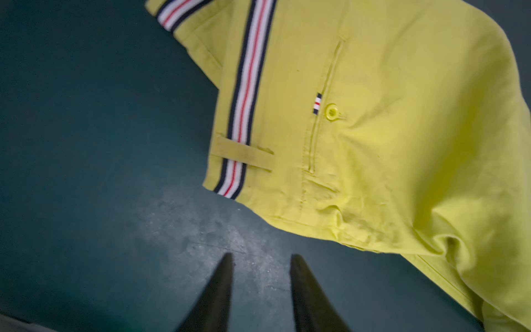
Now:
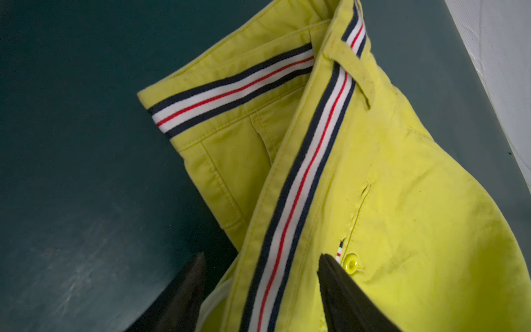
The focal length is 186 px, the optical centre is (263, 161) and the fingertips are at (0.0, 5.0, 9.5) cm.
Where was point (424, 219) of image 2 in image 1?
[410, 67]
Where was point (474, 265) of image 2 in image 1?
[464, 96]
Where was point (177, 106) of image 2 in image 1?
[171, 7]
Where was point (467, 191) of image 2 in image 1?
[469, 28]
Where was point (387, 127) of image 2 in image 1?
out of view
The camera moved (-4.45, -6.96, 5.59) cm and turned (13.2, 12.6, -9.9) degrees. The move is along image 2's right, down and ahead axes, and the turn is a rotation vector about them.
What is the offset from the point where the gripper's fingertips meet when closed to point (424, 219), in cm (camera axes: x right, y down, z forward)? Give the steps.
Same point in image 1: (410, 67)
Lens distortion: small, but non-square pixels can throw off triangulation
Estimated depth: about 18.6 cm
Right of the camera: about 16.1 cm
Down from the camera: about 5.4 cm
From the fingertips = (right, down, depth) - fingertips = (16.1, 5.4, 18.6) - (0.0, 5.0, 9.5) = (16.1, 0.4, 9.1) cm
Between the fingers? no
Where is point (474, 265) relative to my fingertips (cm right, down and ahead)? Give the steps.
Same point in image 1: (464, 96)
Lens distortion: small, but non-square pixels can throw off triangulation
Estimated depth: about 19.0 cm
Right of the camera: about 21.7 cm
Down from the camera: about 9.9 cm
From the fingertips = (right, down, depth) - fingertips = (21.7, 9.9, 19.0) - (0.0, 5.0, 9.5) = (21.7, 4.9, 9.5) cm
Between the fingers? no
